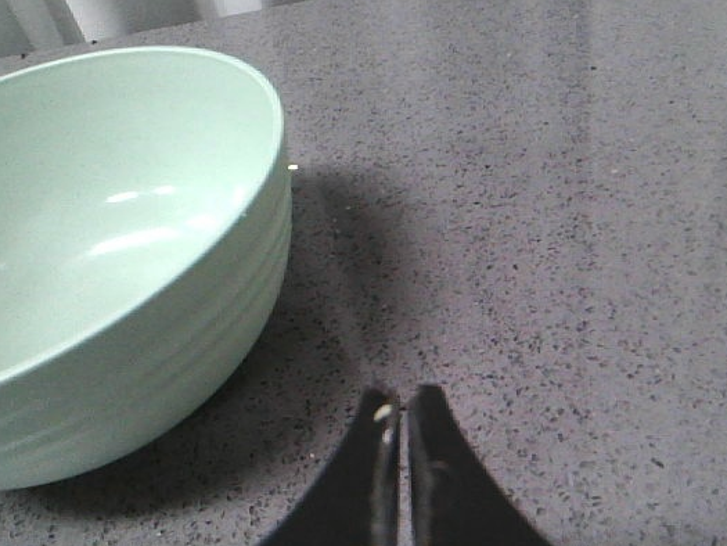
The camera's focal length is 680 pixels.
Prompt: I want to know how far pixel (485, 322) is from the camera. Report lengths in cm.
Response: Pixel (485, 322) sits about 27.9 centimetres away.

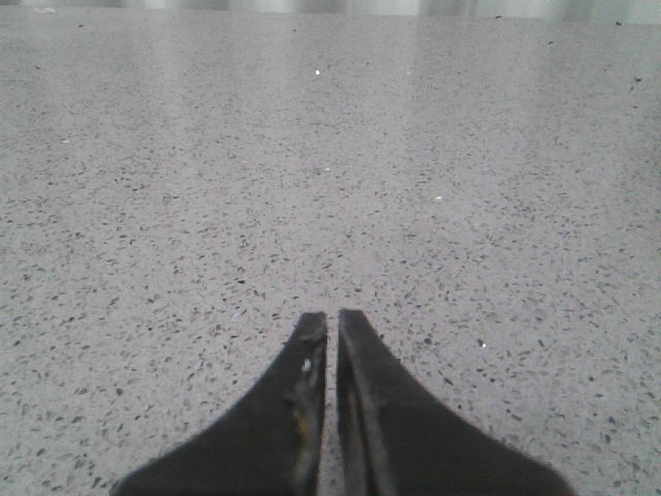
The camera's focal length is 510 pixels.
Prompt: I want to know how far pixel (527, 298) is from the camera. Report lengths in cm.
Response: Pixel (527, 298) sits about 19.3 centimetres away.

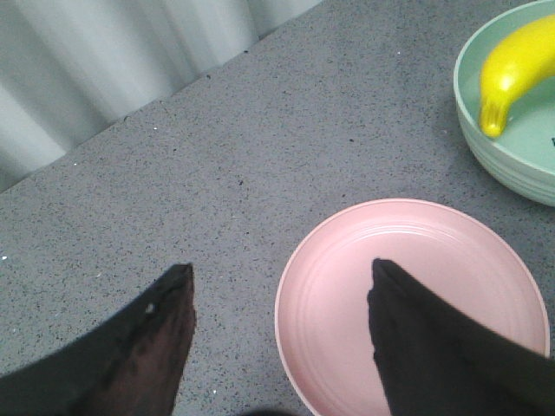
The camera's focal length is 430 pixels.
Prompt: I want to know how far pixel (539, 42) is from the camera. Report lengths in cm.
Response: Pixel (539, 42) sits about 31.1 centimetres away.

